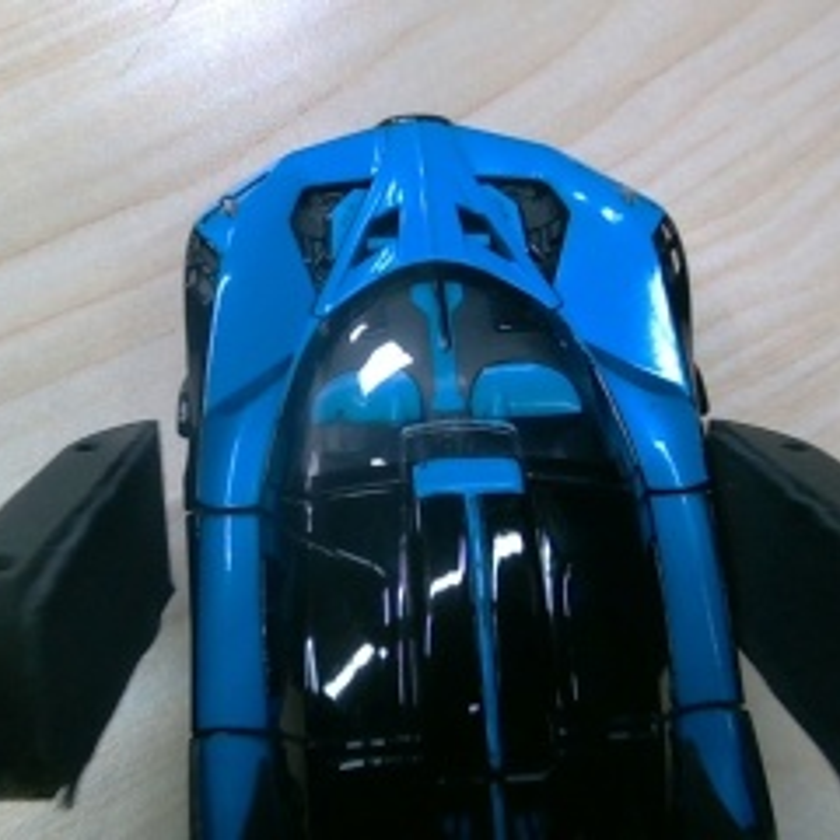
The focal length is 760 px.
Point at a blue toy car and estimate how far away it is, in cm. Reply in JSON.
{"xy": [467, 656], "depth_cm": 7.0}
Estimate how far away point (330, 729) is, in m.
0.07
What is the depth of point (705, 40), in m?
0.14
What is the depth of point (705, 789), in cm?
7.0
